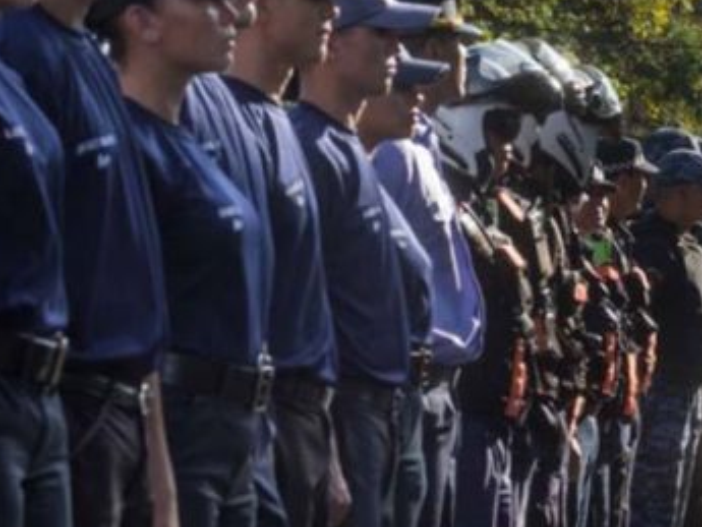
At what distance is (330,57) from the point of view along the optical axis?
8345mm

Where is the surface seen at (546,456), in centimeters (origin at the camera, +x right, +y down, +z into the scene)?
(56, 56, 1106)

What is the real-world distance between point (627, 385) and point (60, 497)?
270 inches

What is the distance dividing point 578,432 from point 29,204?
614 cm

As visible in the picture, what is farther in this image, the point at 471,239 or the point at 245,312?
the point at 471,239

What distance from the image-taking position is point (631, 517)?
13825mm

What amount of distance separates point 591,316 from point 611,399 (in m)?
0.34

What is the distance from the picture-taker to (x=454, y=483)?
32.5 ft

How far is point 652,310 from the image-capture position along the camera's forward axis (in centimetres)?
1406

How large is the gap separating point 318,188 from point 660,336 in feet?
19.8

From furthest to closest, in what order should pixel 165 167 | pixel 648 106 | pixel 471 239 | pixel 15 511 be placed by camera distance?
pixel 648 106 → pixel 471 239 → pixel 165 167 → pixel 15 511

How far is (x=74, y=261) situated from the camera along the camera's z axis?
6380 millimetres

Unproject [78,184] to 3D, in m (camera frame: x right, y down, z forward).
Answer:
(-0.45, -0.13, 6.41)

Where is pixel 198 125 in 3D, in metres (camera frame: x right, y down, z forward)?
(-0.29, -0.26, 7.28)

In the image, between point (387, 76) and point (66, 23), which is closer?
point (66, 23)

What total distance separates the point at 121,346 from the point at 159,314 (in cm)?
12

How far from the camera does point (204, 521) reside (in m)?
6.86

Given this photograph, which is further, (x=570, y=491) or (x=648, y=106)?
(x=648, y=106)

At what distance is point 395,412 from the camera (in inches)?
331

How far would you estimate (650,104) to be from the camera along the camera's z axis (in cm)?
5223

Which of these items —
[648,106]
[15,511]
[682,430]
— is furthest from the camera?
[648,106]

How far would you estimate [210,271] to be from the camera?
699cm

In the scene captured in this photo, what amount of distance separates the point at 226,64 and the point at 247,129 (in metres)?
0.54
